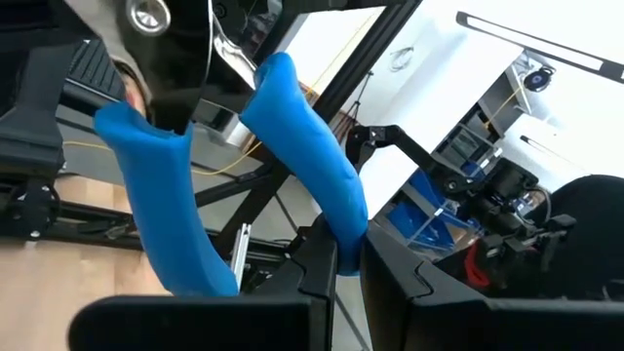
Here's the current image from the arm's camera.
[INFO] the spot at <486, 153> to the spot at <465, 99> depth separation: 120 centimeters.
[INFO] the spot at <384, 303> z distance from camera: 7 centimeters.
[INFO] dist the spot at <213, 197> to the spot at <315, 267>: 55 centimeters.
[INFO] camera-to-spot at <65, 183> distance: 59 centimeters.
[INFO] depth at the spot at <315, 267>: 7 centimeters.
